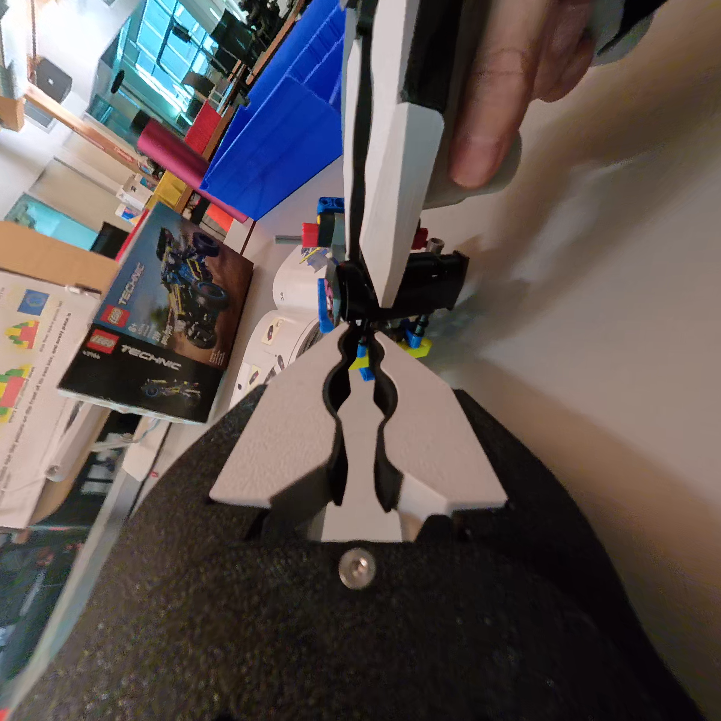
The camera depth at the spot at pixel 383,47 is 3.6 inches.
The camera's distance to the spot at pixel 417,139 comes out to 3.5 inches.
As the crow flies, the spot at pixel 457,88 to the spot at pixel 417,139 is 0.9 inches.
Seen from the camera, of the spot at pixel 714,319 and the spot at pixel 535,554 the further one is the spot at pixel 714,319.
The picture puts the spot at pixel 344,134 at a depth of 5.5 inches.
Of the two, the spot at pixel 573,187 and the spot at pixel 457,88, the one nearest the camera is the spot at pixel 457,88.
